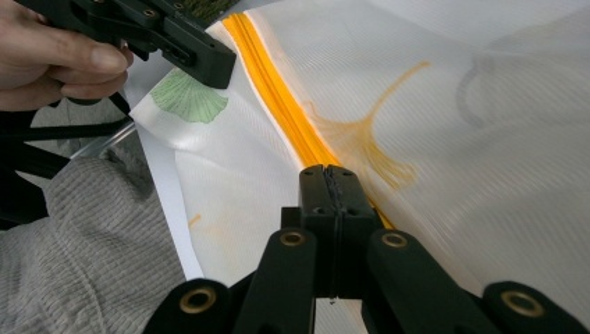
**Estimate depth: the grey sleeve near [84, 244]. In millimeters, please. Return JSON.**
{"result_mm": 278}

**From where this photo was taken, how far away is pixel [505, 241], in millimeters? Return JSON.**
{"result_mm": 118}

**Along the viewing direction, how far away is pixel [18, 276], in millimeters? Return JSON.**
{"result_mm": 281}

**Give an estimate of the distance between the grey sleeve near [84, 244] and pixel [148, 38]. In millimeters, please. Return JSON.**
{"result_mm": 221}

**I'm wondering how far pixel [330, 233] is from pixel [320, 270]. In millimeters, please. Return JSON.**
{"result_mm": 10}

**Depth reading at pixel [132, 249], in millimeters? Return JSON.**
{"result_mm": 281}

